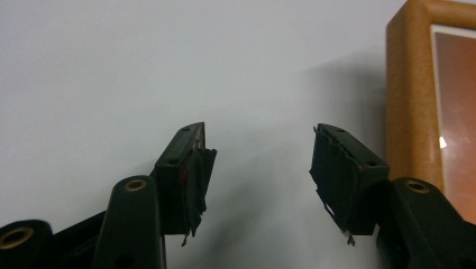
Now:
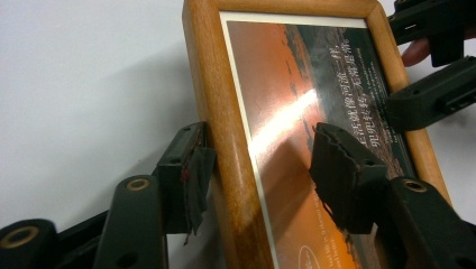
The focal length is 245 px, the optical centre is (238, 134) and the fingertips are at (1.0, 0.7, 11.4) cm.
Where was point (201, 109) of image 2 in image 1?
[393, 107]
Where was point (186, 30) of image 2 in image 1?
[391, 36]
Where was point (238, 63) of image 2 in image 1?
[442, 70]
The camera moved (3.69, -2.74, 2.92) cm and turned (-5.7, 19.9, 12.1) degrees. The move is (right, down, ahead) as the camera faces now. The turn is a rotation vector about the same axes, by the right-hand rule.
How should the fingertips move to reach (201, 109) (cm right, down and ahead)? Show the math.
In image 1: (393, 107)
Lens distortion: small
Corrected for the turn = (393, 107) rotated by (5.7, -19.9, -12.1) degrees = (284, 67)
Disparity in x = 284 - 201 = 83 px
Pixels from centre = 284 - 238 = 46 px
Depth = (focal length * move right - pixels from centre * move ahead) / disparity = (245 * 3.69 - 46 * 2.92) / 83 = (904.05 - 134.32) / 83 = 769.73 / 83 = 9.3 cm
Right of the camera = (x - centre x) * depth / focal length = (201 - 238) * 9.3 / 245 = -1.4 cm
Down from the camera = (y - centre y) * depth / focal length = (109 - 134) * 9.3 / 245 = -0.9 cm
From the fingertips = (right, down, depth) - fingertips = (-1.4, -0.9, 9.3) - (1.0, 0.7, 11.4) = (-2.4, -1.6, -2.1) cm
Between the fingers? no
